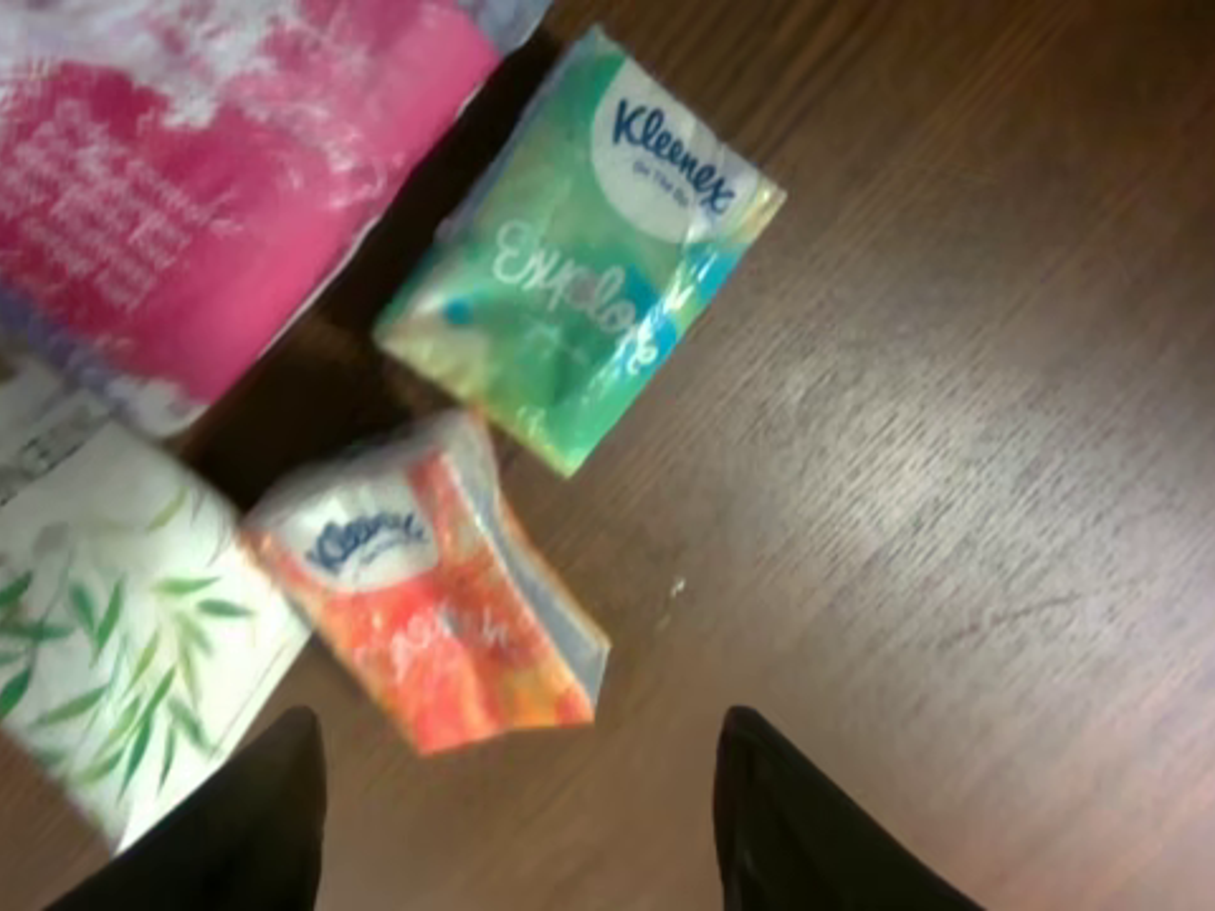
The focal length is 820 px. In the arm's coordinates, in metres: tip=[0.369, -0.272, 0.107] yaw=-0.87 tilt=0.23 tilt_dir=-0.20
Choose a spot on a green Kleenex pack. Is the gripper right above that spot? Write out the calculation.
Green Kleenex pack: pixel (578, 254)
Where the gripper would land: (442, 524)
Offset right in the picture ≈ 0.027 m
Offset up in the picture ≈ 0.052 m
Picture right, in the arm's axes = (cos(yaw), sin(yaw)) = (cos(-0.87), sin(-0.87)) = (0.645, -0.764)
Picture up, in the arm's axes = (-sin(yaw), cos(yaw)) = (0.764, 0.645)
Move = offset right · picture right + offset up · picture up = 0.027 · (0.645, -0.764) + 0.052 · (0.764, 0.645) = (0.057, 0.013) m
Target = tip + move = (0.369, -0.272) + (0.057, 0.013) = (0.426, -0.259) m
Length of the move = √(0.057² + 0.013²) = 0.058 m
Lined up (within 0.02 m)? 0.058 ≥ 0.02, so no
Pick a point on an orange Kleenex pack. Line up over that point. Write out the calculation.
Orange Kleenex pack: pixel (431, 613)
Where the gripper would land: (442, 524)
Offset right in the picture ≈ -0.002 m
Offset up in the picture ≈ -0.023 m
Picture right, in the arm's axes = (cos(yaw), sin(yaw)) = (cos(-0.87), sin(-0.87)) = (0.645, -0.764)
Picture up, in the arm's axes = (-sin(yaw), cos(yaw)) = (0.764, 0.645)
Move = offset right · picture right + offset up · picture up = -0.002 · (0.645, -0.764) + (-0.023) · (0.764, 0.645) = (-0.019, -0.013) m
Target = tip + move = (0.369, -0.272) + (-0.019, -0.013) = (0.350, -0.285) m
Length of the move = √((-0.019)² + (-0.013)²) = 0.023 m
Lined up already (within 0.02 m)? 0.023 ≥ 0.02, so no
